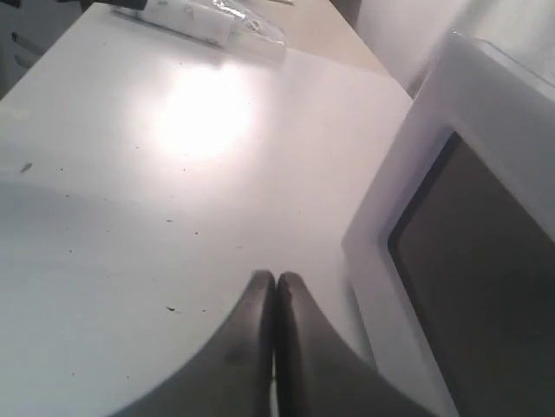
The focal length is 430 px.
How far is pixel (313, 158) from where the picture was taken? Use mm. 636 mm
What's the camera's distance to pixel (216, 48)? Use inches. 37.1 in
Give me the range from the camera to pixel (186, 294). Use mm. 367 mm
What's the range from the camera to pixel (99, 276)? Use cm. 35.8 cm
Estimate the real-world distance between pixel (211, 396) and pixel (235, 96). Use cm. 71.7 cm
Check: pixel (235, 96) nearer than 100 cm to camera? yep
